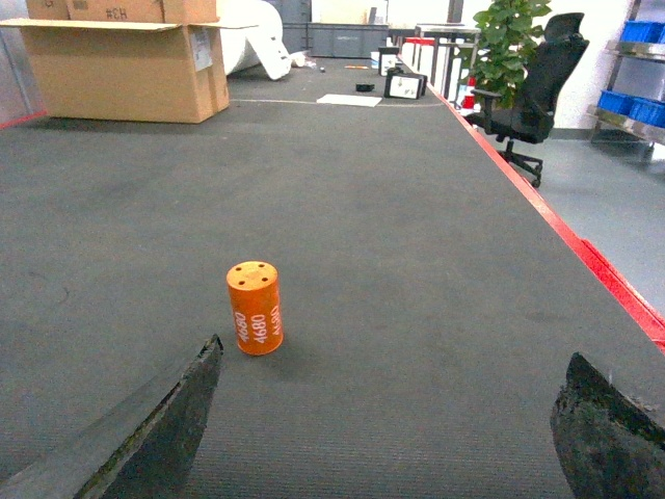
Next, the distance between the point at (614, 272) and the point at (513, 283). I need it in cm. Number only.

15.4

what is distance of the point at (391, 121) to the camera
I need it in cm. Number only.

125.9

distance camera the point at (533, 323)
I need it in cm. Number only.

45.7

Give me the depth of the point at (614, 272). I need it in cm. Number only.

55.7

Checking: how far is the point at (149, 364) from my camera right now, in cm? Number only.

39.2

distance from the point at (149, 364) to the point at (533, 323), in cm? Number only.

39.8

